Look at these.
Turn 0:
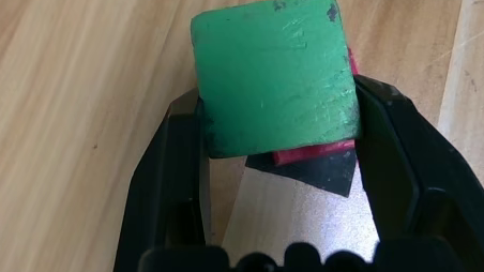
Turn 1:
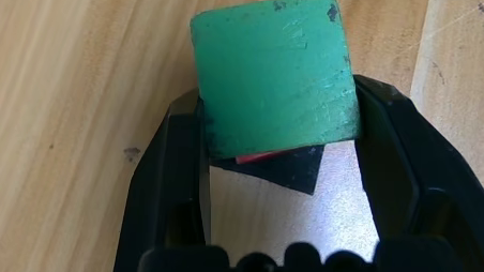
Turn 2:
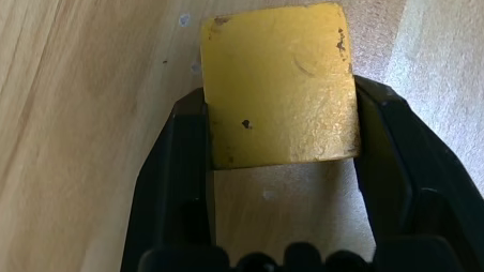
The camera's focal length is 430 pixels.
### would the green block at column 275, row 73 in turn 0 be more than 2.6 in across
no

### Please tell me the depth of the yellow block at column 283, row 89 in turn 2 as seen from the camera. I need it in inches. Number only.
4

